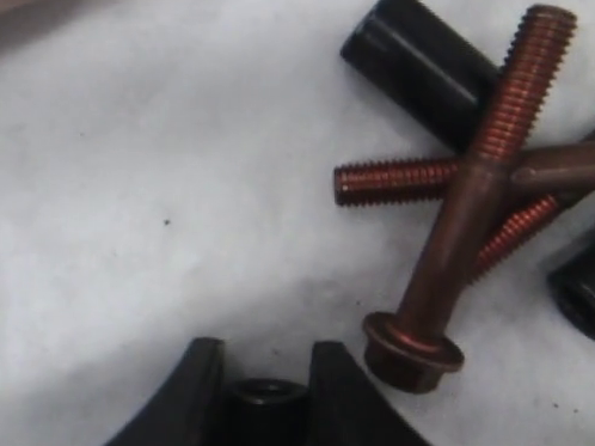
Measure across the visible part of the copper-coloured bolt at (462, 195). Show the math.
Physical size ≈ 6.7 cm
Edge pixels: (398, 388), (516, 35)
Apparent size = √((516 - 398)² + (388 - 35)²) = 372 px
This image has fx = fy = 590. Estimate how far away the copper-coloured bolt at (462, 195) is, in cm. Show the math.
Distance from the camera = focal length × physical size / apparent size = 590 × 6.7 / 372 = 10.6 cm
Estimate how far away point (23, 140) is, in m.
0.119
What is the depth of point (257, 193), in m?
0.123
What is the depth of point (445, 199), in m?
0.109
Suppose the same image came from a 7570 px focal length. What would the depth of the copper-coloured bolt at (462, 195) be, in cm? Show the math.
Distance from the camera = focal length × physical size / apparent size = 7570 × 6.7 / 372 = 136.3 cm
